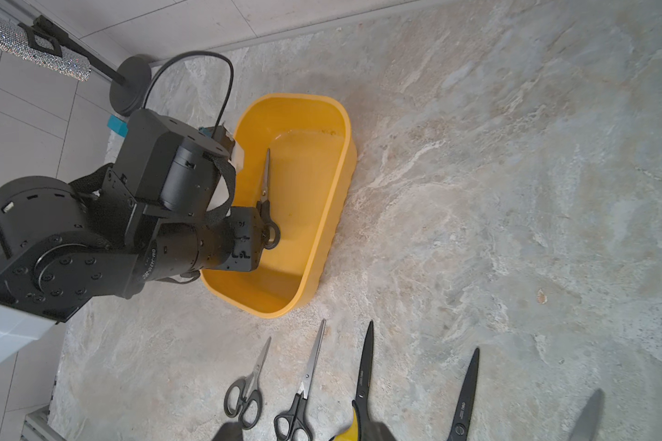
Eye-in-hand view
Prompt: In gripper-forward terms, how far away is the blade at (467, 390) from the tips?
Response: Around 0.162 metres to go.

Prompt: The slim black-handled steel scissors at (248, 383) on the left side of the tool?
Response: Yep

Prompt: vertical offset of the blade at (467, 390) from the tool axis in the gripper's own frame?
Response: The up/down move of the end effector in its own frame that lines it up with the blade at (467, 390) is 0.162 metres down.

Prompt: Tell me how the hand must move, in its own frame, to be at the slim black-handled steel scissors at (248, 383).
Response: Move the gripper 0.077 metres to the left, 0.255 metres down and 0.255 metres forward.

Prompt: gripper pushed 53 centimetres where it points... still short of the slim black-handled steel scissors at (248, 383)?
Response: Nope

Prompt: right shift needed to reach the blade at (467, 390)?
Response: Yep

